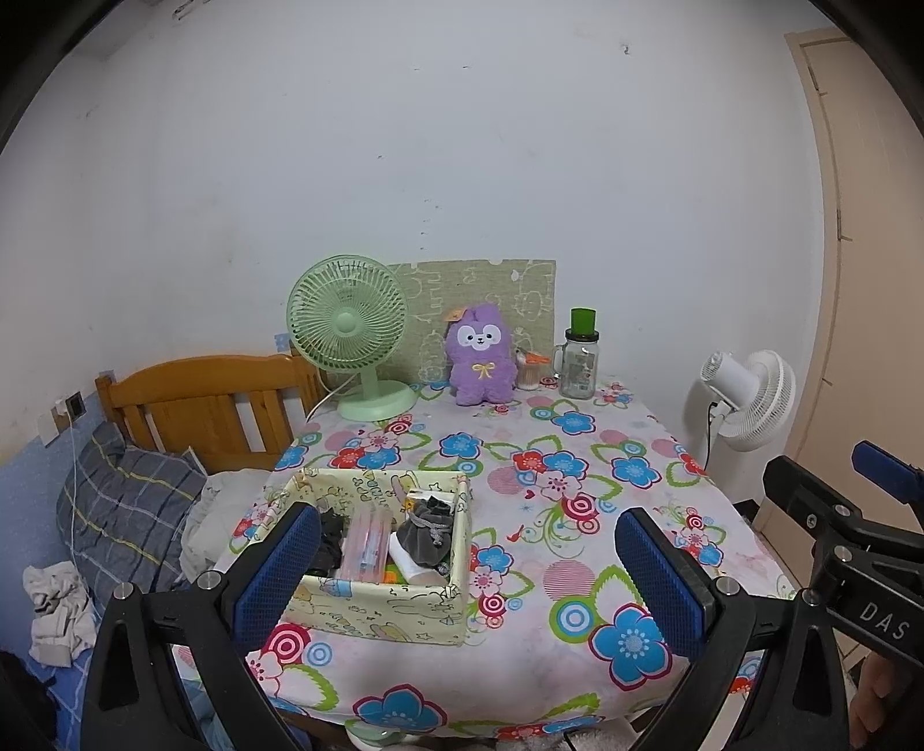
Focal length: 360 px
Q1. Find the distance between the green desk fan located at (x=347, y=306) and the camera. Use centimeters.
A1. 55.2 centimeters

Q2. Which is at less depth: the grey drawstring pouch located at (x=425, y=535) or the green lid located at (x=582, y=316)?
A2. the grey drawstring pouch

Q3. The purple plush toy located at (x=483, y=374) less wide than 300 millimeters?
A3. yes

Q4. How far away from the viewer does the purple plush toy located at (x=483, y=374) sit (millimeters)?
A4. 709 millimeters

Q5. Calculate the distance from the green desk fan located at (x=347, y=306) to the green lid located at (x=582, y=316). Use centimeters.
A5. 44.4 centimeters

